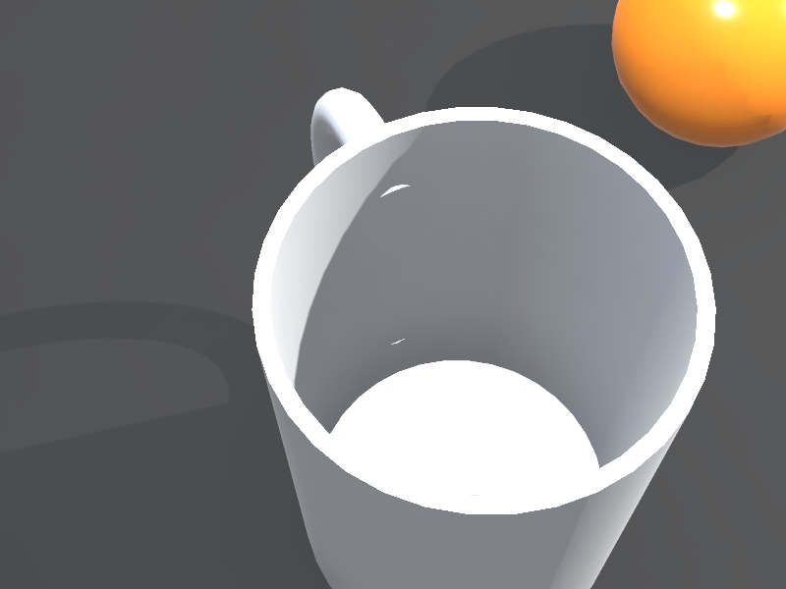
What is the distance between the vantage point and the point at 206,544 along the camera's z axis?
0.284m

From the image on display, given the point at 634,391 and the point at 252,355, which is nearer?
the point at 634,391

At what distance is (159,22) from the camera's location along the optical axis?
36.5cm

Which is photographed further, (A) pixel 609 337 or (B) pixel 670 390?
(A) pixel 609 337

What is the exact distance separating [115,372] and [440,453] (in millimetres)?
90

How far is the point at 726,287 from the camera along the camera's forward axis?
1.040ft

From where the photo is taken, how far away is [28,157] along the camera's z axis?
341mm

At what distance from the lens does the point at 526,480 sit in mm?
287

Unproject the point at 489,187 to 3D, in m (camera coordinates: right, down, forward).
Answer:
(0.019, -0.022, 0.230)

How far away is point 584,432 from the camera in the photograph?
293mm

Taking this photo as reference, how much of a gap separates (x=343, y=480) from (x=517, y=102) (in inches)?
7.51

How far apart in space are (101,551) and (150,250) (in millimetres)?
86

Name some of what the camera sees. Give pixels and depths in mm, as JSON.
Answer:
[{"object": "mug", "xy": [476, 345], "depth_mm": 294}]

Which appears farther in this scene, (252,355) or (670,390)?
(252,355)

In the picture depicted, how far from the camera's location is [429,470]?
0.289 metres

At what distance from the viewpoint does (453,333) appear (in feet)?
0.947

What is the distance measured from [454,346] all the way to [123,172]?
0.115 meters

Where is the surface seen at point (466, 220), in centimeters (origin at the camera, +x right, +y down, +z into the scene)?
(1.5, -1.6, 24.2)
